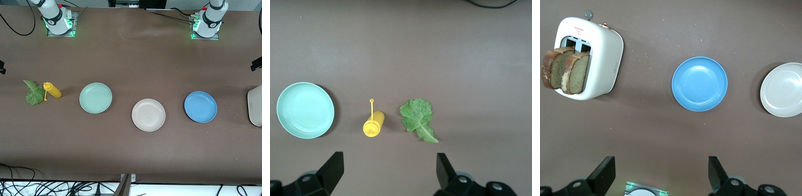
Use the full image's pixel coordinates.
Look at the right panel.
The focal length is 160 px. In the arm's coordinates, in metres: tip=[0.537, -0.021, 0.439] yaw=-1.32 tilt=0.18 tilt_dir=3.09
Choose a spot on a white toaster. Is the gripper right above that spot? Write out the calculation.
White toaster: pixel (606, 49)
Where the gripper would land: (675, 86)
Error right in the image ≈ -0.189 m
Error up in the image ≈ 0.130 m
Image right, in the arm's axes = (cos(yaw), sin(yaw)) = (cos(-1.32), sin(-1.32)) = (0.248, -0.969)
Image up, in the arm's axes = (-sin(yaw), cos(yaw)) = (0.969, 0.248)
Move = error right × image right + error up × image up = -0.189 × (0.248, -0.969) + 0.130 × (0.969, 0.248) = (0.079, 0.215) m
New position = tip + move = (0.537, -0.021) + (0.079, 0.215) = (0.616, 0.194) m
Length of the move = √(0.079² + 0.215²) = 0.229 m
Lined up (within 0.02 m)? 0.229 ≥ 0.02, so no
